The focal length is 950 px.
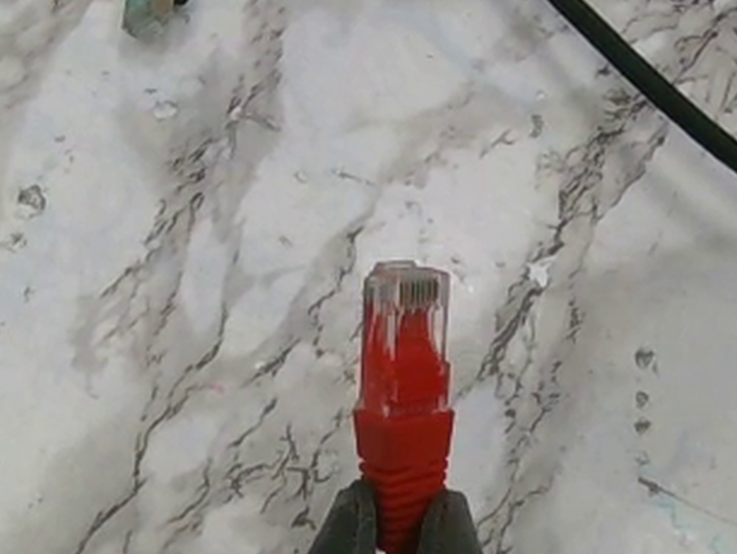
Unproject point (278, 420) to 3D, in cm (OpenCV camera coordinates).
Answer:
(-2.3, 3.7, 24.1)

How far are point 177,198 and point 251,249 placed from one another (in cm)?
2.3

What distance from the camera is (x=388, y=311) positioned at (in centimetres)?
14.1

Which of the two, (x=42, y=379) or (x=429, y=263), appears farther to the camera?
(x=429, y=263)

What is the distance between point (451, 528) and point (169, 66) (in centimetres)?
18.2

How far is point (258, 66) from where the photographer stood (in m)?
0.270

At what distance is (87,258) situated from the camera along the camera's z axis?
9.78 inches

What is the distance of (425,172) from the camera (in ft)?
0.874

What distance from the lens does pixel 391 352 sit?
0.139m

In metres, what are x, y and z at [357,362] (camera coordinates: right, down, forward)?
(-0.003, 0.023, 0.248)

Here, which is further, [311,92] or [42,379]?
[311,92]

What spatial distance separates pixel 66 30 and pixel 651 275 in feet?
0.565

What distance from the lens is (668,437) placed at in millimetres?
251

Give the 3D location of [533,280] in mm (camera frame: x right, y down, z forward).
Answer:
(46, 1, 261)

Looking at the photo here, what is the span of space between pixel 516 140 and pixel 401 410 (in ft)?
0.496

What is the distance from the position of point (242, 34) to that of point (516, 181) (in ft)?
0.281

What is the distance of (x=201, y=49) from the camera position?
10.61 inches

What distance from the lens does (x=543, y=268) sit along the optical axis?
262 mm

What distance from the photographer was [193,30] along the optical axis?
271mm

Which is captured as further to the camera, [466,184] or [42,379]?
[466,184]

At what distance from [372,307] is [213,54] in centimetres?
14.8
